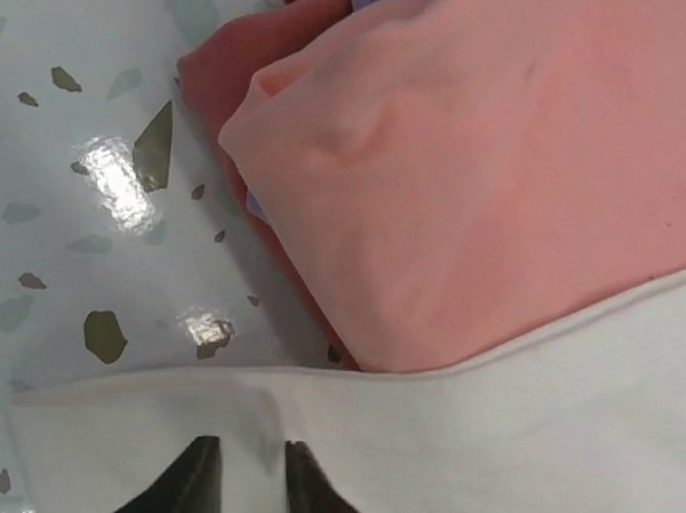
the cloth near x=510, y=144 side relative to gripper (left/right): Right
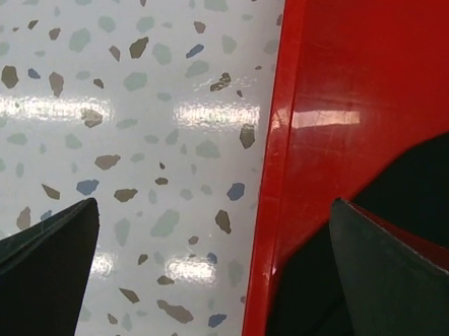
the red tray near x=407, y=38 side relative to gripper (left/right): Right
